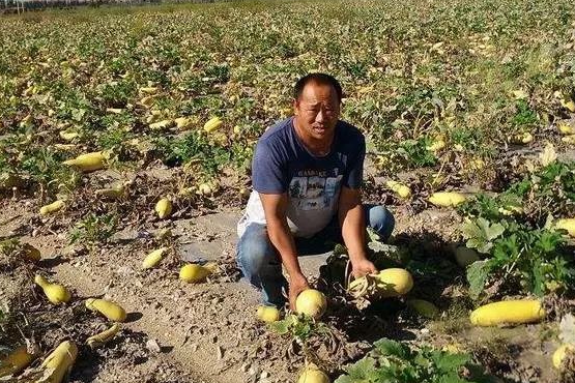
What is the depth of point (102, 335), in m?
3.562
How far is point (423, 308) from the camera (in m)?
3.576
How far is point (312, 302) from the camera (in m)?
3.219
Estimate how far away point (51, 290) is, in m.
4.012
